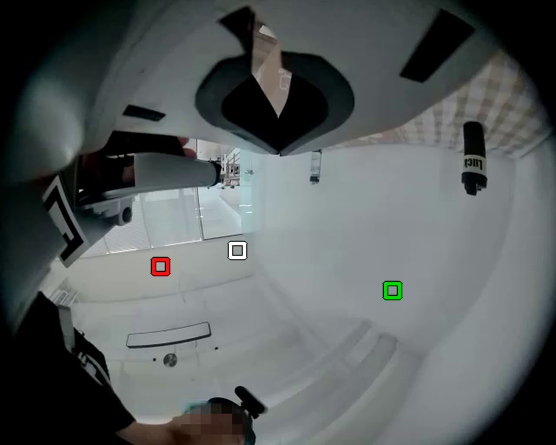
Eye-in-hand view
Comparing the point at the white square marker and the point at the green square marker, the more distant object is the point at the white square marker.
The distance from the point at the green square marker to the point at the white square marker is one hundred forty-nine centimetres.
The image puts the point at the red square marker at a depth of one hundred twenty-five centimetres.
